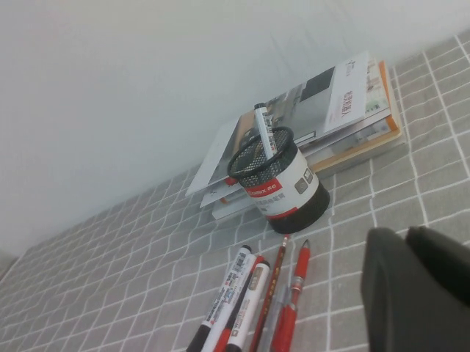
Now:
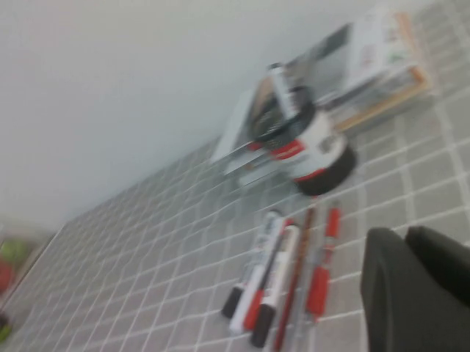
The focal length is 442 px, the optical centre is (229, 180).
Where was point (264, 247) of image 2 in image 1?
[234, 284]
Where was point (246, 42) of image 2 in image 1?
[228, 80]
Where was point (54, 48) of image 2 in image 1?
[36, 70]
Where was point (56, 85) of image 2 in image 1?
[34, 107]
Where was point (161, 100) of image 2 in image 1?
[140, 129]
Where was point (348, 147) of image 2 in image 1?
[322, 188]
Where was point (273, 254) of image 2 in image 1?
[242, 291]
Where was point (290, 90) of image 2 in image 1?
[270, 130]
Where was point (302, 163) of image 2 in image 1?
[276, 201]
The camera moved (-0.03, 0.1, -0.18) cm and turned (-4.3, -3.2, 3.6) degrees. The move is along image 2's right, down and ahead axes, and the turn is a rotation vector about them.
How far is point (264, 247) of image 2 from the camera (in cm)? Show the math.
Same point in image 1: (234, 284)
Lens distortion: small
Corrected for the turn = (234, 284) rotated by (4.3, 3.2, -3.6) degrees = (264, 248)
Disparity in y = 248 - 247 = 1 px, too small to triangulate
Depth by eye ≈ 49.4 cm
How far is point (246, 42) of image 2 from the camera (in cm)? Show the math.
Same point in image 1: (228, 80)
Lens distortion: small
Corrected for the turn = (228, 80) rotated by (4.3, 3.2, -3.6) degrees = (245, 44)
Disparity in y = 44 - 42 = 2 px, too small to triangulate
Depth by eye ≈ 79.2 cm
